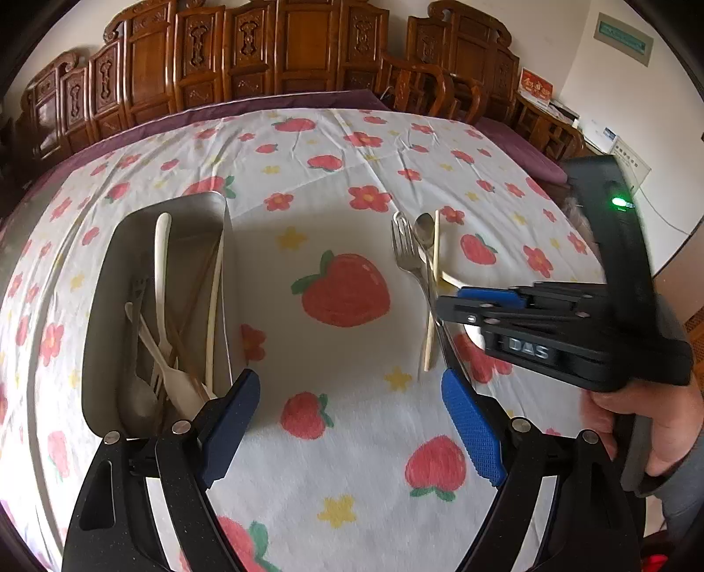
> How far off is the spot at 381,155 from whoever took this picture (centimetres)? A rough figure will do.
Close to 38 centimetres.
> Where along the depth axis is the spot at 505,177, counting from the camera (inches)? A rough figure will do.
Estimated at 17 inches.
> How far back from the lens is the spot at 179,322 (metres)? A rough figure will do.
The spot at 179,322 sits about 0.20 metres away.
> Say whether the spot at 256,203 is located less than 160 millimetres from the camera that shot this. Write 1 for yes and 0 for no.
0
